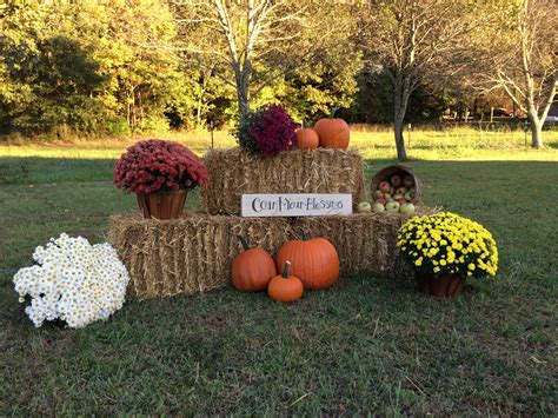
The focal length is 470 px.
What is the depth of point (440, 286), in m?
3.603
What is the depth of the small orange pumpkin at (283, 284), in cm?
360.7
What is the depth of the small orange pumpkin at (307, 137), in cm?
431.2
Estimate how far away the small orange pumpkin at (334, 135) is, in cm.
445.7
